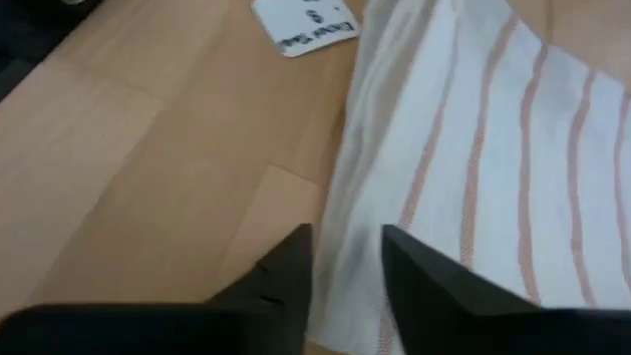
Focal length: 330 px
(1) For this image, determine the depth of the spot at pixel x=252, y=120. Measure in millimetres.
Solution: Approximately 140 mm
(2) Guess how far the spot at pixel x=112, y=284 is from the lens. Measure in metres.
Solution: Approximately 0.105 m
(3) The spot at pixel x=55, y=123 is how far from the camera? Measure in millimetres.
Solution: Approximately 117 mm
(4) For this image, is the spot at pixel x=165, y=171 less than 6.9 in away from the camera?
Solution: Yes
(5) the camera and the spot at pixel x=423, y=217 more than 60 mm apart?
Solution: Yes
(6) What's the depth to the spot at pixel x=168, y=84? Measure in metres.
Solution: Approximately 0.135 m
